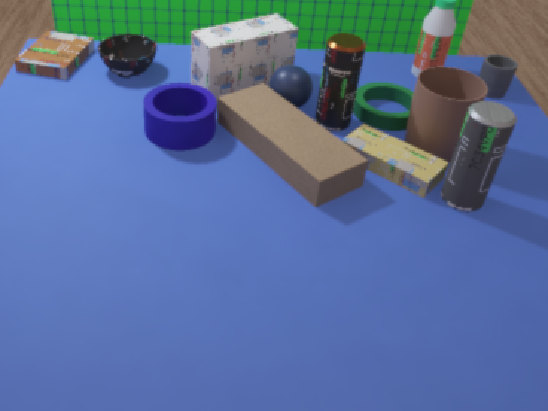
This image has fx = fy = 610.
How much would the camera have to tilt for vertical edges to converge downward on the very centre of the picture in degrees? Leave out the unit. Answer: 49
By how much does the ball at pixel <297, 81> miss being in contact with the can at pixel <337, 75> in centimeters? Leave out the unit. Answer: 1.6
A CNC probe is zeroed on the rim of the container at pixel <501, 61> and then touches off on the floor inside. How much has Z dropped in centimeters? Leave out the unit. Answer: 5.2
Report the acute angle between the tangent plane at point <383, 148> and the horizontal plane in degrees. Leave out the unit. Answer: 0
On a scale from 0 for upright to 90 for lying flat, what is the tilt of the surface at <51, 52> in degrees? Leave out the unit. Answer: 90
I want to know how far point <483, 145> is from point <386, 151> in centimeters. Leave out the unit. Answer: 14.0
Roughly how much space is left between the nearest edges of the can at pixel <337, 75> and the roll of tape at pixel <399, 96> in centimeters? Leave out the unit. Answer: 1.6
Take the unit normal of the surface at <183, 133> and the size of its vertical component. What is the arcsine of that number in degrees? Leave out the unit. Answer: 0
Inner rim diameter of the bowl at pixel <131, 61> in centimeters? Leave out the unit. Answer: 8.9
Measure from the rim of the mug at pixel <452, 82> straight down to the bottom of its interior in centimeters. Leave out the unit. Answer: 9.6
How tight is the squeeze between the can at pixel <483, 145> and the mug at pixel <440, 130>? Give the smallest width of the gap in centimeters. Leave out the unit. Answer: 4.5
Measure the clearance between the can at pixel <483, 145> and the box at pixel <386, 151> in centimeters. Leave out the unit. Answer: 1.0
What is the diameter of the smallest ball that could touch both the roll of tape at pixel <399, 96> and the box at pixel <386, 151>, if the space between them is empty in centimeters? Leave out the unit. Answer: 3.9
